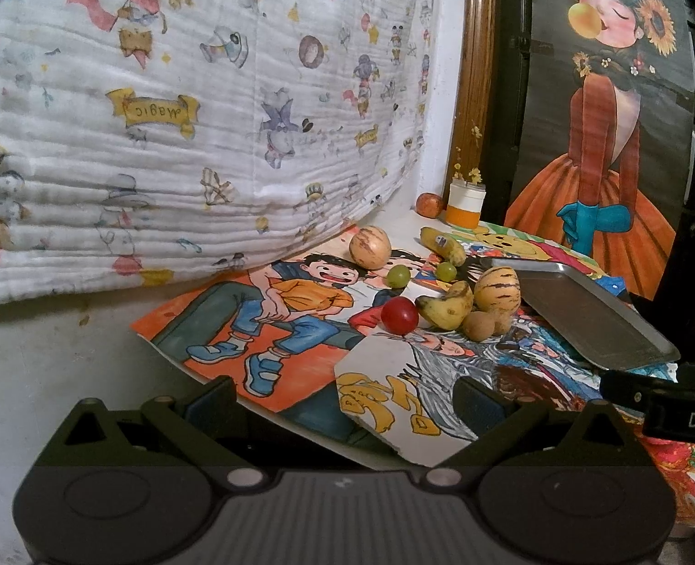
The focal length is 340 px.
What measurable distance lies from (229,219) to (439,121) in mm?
683

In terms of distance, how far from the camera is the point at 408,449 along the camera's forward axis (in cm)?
15.4

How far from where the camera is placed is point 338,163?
0.384m

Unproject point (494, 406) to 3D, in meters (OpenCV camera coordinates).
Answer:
(0.048, 0.040, 0.098)

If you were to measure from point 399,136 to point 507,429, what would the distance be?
556 mm

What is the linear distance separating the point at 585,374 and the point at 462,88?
71.9 cm

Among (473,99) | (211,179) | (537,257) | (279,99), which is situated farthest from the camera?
(473,99)

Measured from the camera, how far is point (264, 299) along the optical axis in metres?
0.293

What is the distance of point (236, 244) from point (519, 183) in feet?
2.975

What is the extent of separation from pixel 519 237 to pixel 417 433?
0.683 metres

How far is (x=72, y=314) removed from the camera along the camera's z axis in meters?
0.172

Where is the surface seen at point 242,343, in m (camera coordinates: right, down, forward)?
(-0.075, 0.043, 0.230)

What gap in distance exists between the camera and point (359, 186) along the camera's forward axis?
0.456 m

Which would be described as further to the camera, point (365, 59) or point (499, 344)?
point (365, 59)

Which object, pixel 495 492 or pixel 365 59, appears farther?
pixel 365 59

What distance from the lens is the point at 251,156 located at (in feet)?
0.860

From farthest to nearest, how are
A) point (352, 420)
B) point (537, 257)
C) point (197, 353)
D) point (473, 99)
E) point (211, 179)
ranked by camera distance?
1. point (473, 99)
2. point (537, 257)
3. point (211, 179)
4. point (197, 353)
5. point (352, 420)

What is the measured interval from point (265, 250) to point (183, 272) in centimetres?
9.6

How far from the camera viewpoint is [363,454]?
0.520 feet

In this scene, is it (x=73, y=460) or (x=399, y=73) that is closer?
(x=73, y=460)

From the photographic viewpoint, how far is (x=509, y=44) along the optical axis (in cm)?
75.4

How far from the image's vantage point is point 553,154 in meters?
0.816

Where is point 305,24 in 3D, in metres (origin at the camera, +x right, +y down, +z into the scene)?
(-0.038, -0.240, 0.246)
